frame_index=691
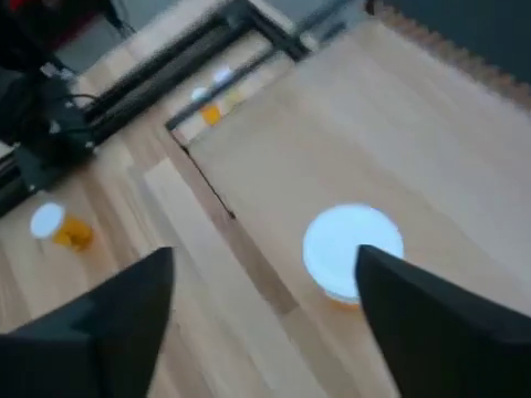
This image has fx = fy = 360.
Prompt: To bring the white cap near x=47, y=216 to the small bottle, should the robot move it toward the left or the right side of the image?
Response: Right.

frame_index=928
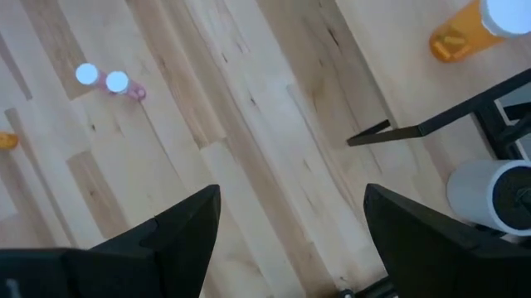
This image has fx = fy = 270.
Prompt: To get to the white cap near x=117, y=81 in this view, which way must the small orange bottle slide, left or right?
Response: Right.

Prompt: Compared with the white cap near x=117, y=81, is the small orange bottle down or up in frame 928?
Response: Down.

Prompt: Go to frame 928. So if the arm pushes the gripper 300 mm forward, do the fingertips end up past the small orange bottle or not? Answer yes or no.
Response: Yes.

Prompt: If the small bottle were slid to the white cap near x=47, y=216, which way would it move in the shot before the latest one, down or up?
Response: Down.

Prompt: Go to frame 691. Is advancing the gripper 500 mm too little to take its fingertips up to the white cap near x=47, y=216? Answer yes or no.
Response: No.

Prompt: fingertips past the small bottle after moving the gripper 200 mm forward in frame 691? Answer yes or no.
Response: No.

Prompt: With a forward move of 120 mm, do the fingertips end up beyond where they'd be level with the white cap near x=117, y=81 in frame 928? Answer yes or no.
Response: No.

